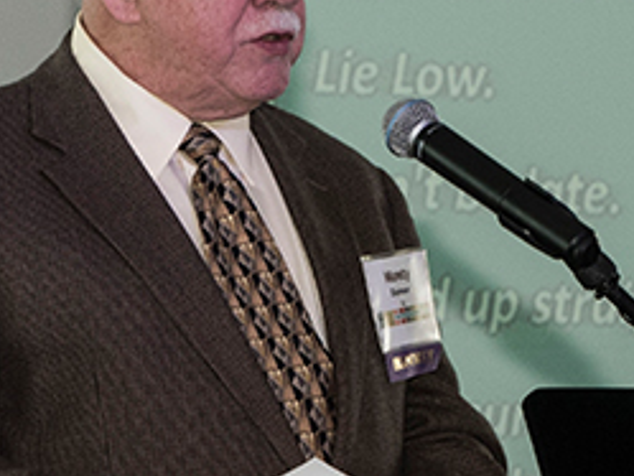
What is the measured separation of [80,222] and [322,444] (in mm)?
392

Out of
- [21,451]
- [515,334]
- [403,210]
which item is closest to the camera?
[21,451]

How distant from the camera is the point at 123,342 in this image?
17.7 feet

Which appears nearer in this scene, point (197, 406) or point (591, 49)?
point (197, 406)

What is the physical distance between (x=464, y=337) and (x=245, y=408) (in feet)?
7.34

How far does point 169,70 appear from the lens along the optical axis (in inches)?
232

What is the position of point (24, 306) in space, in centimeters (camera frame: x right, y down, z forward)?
(-33, 8, 538)

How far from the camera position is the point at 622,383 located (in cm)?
775

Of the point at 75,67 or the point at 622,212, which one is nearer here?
the point at 75,67

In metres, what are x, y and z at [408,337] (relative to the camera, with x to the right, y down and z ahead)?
(0.11, 0.12, 5.86)

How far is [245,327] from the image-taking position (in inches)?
220

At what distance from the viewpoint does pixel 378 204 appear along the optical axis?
6.29 m

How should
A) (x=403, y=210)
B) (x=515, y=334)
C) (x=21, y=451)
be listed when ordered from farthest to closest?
1. (x=515, y=334)
2. (x=403, y=210)
3. (x=21, y=451)

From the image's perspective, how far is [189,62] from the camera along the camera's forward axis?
230 inches

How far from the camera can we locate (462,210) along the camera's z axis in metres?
7.71

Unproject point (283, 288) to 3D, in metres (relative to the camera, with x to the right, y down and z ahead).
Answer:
(-0.04, 0.06, 5.73)

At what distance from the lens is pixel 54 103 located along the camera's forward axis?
19.0 ft

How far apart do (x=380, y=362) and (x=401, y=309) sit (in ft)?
0.25

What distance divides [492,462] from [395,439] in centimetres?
25

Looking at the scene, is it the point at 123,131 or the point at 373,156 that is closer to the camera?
the point at 123,131

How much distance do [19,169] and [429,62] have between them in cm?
215

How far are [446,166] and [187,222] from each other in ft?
1.46

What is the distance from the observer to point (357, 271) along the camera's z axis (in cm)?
599
